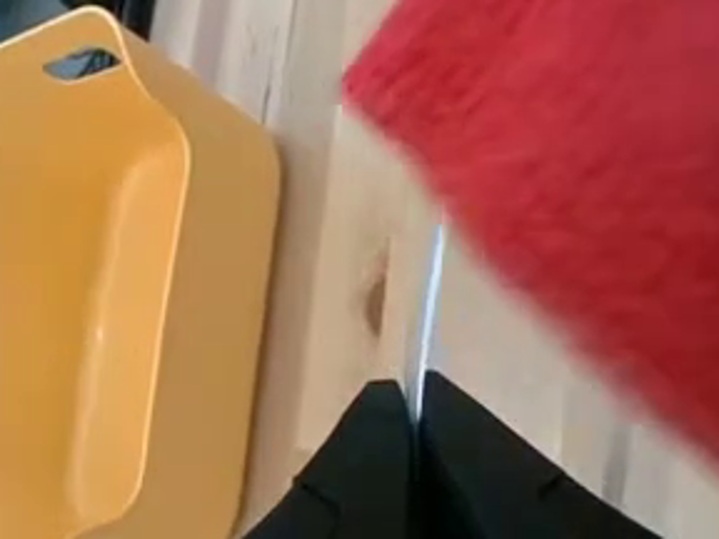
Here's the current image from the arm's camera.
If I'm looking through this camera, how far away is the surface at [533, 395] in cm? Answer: approximately 31.8 centimeters
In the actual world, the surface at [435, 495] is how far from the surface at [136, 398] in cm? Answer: approximately 41.4 centimeters
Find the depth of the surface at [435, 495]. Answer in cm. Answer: approximately 8.3 centimeters
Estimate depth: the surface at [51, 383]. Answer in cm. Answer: approximately 48.4 centimeters
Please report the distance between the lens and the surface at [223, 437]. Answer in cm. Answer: approximately 38.0 centimeters
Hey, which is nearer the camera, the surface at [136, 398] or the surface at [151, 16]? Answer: the surface at [136, 398]
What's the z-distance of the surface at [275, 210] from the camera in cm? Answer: approximately 42.0 centimeters
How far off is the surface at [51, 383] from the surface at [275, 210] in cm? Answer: approximately 18.7 centimeters
